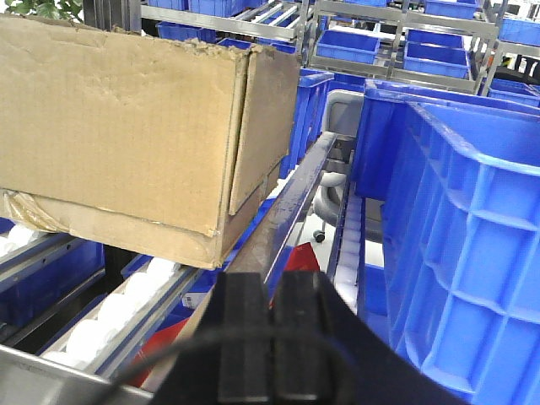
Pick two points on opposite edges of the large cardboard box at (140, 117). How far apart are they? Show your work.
Physical size ≈ 19.2 cm
Endpoints: (125, 247), (150, 38)
Size in pixels = √((150 − 125)² + (247 − 38)²) = 210 px
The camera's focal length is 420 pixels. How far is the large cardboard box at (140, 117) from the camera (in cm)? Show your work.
Distance = focal length × physical size / size in pixels = 420 × 19.2 / 210 = 38.4 cm
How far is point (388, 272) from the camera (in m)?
0.436
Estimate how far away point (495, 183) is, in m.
0.221
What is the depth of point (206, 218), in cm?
36.1
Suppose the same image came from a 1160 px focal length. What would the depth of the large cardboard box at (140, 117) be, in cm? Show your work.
Distance = focal length × physical size / size in pixels = 1160 × 19.2 / 210 = 106.1 cm
